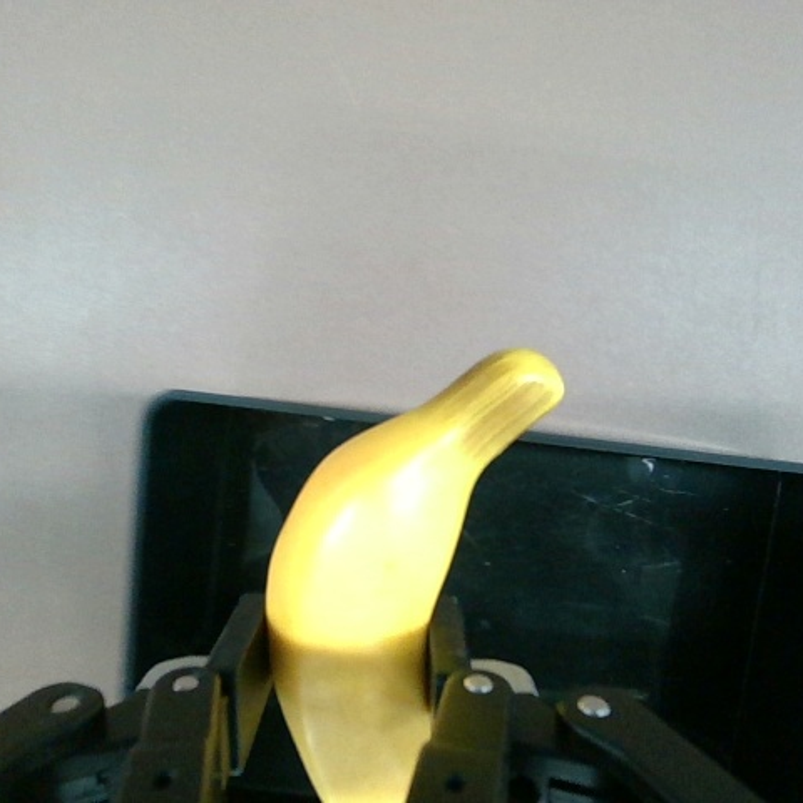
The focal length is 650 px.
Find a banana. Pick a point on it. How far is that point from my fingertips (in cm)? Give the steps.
Where the fingertips would meet: at (347, 653), depth ≈ 16.4 cm
Banana: at (367, 544), depth ≈ 14.1 cm
Ahead = object depth − fingertip depth = 14.1 − 16.4 = -2.3 cm
Right of the fingertips ≈ 0.6 cm
Down from the fingertips ≈ -3.3 cm
Distance = √(ahead² + right² + down²) = √((-2.3)² + 0.6² + (-3.3)²) = 4.1 cm
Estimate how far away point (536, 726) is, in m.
0.112
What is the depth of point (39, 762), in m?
0.098
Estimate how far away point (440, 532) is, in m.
0.147
